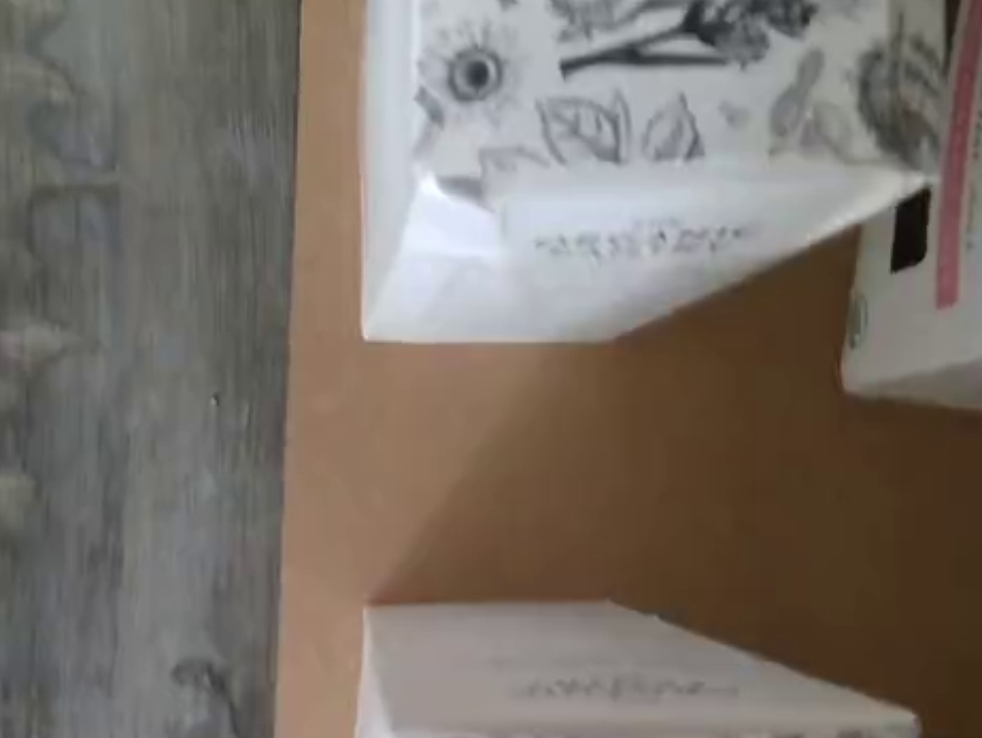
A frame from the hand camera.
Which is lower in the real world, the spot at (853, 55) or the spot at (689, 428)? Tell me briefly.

Of the spot at (853, 55) and the spot at (689, 428), the spot at (689, 428) is lower.

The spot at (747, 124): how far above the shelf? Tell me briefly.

Relative to the shelf, the height of the spot at (747, 124) is 189 mm.

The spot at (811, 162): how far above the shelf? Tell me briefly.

The spot at (811, 162) is 188 mm above the shelf.

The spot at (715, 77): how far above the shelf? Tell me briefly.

Relative to the shelf, the height of the spot at (715, 77) is 188 mm.

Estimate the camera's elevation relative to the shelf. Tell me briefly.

The camera is 335 mm above the shelf.

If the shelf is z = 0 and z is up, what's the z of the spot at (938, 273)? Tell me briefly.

Relative to the shelf, the height of the spot at (938, 273) is 51 mm.

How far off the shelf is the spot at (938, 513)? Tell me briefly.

The spot at (938, 513) is 0 mm above the shelf.

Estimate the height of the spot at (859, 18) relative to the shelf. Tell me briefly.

The spot at (859, 18) is 189 mm above the shelf.

